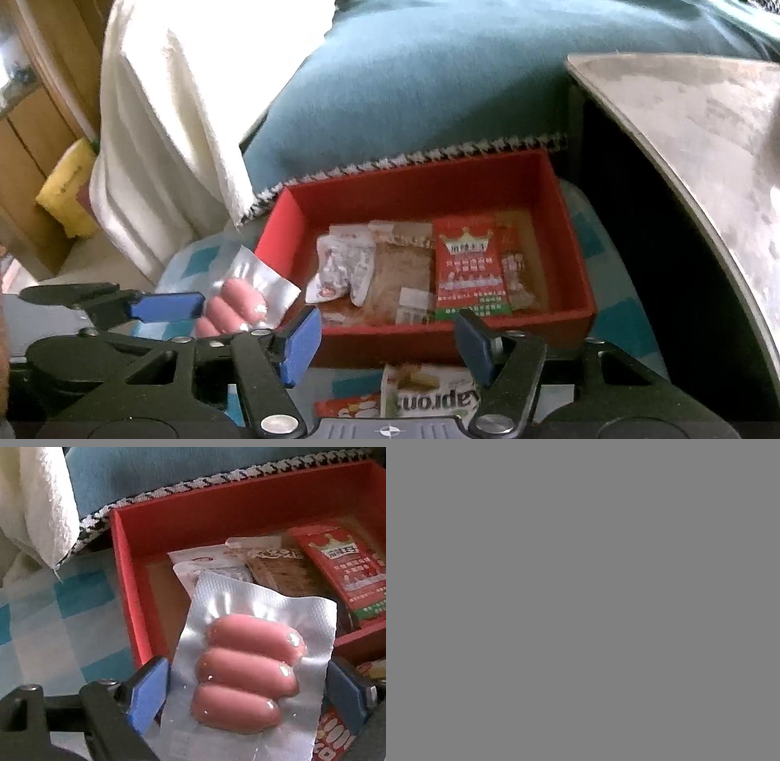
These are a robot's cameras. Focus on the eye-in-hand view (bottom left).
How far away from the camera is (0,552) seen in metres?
0.335

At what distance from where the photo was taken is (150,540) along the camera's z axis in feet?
1.138

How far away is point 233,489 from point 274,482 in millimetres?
44

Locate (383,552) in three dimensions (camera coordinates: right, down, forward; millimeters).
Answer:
(204, -54, 346)

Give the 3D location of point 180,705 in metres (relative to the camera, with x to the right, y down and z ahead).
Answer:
(-0.006, 0.044, 0.151)

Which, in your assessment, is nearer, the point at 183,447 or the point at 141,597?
the point at 183,447

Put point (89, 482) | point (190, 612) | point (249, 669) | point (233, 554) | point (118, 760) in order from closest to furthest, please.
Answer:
point (118, 760), point (249, 669), point (190, 612), point (89, 482), point (233, 554)

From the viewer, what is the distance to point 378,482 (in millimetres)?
337

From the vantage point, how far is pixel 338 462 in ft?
1.202

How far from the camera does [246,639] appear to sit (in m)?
0.154

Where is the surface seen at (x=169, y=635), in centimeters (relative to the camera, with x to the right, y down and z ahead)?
(-2.0, 2.7, 30.9)

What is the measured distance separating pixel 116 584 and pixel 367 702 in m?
0.286

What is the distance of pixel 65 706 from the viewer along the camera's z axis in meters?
0.100

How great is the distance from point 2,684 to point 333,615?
0.278 m

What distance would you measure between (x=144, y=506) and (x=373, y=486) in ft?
0.812

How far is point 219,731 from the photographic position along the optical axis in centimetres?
14.5

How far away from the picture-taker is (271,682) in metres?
0.143

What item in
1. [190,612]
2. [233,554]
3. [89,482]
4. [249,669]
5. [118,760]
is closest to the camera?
[118,760]

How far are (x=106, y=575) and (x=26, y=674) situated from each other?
0.419ft

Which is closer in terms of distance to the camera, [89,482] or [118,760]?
[118,760]

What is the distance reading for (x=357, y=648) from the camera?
9.26 inches

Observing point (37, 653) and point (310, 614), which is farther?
point (37, 653)

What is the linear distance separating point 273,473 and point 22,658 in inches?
11.77
